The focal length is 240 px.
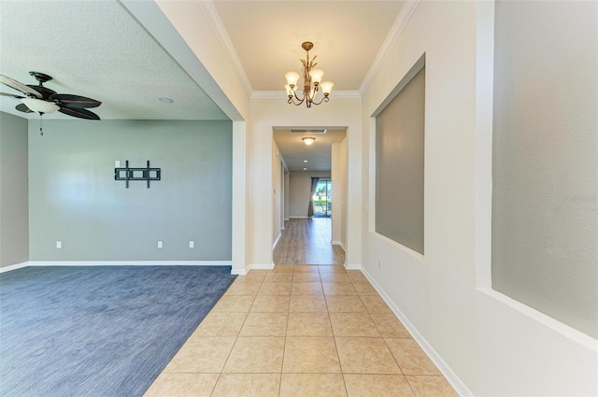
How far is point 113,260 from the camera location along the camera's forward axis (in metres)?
4.52

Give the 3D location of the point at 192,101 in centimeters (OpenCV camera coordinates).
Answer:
(-162, -148, 371)

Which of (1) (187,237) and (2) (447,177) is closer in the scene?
(2) (447,177)

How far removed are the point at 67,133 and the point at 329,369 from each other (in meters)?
5.82

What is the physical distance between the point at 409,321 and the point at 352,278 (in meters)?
1.43

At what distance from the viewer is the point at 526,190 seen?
46.6 inches

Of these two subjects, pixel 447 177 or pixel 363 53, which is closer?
pixel 447 177

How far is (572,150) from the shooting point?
986 millimetres

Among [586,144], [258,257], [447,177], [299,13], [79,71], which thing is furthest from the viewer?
[258,257]

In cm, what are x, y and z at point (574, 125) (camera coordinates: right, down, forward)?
(111, -29, 98)

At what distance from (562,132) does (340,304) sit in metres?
2.40

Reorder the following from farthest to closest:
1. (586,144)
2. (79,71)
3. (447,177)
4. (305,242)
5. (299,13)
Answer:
(305,242) → (79,71) → (299,13) → (447,177) → (586,144)

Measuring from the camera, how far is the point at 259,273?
3881 mm

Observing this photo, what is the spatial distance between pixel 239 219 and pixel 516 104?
133 inches

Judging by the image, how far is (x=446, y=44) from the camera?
167 cm

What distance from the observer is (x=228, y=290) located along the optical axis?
3195 mm

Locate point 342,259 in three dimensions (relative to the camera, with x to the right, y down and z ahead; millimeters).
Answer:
(866, 1211, 4852)

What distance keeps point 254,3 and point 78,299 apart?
3845 millimetres

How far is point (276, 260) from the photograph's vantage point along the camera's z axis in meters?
4.76

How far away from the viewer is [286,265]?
4.30 metres

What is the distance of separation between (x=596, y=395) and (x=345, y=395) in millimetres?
1133

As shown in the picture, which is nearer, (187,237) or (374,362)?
(374,362)

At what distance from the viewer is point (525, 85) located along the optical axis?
1.18 meters
